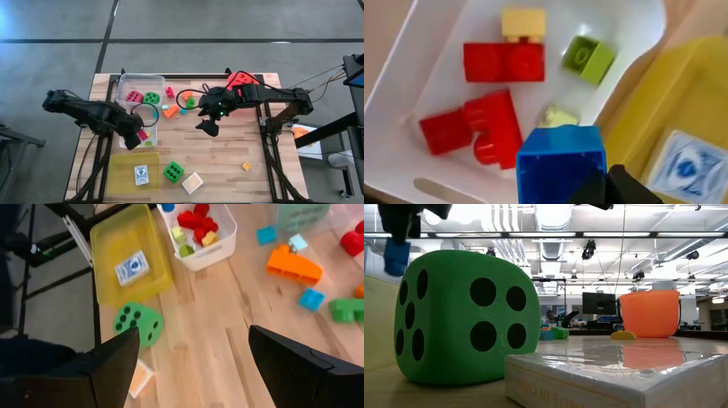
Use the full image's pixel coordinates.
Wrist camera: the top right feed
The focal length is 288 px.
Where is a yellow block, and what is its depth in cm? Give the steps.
Pixel: (523, 24)
Edge pixels: (501, 24), (546, 24)
Apparent size = 546 - 501 = 45 px
Real size ≈ 3.2 cm
Distance from the camera = focal length · real size / apparent size = 288 · 3.2 / 45 = 20.5 cm
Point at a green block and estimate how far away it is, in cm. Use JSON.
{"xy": [588, 59], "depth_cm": 23.0}
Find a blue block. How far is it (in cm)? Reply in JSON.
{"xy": [560, 178], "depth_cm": 10.9}
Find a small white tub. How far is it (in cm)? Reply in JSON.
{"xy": [394, 99], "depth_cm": 20.8}
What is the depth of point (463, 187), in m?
0.244
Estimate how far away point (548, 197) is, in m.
0.111
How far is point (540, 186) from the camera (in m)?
0.110
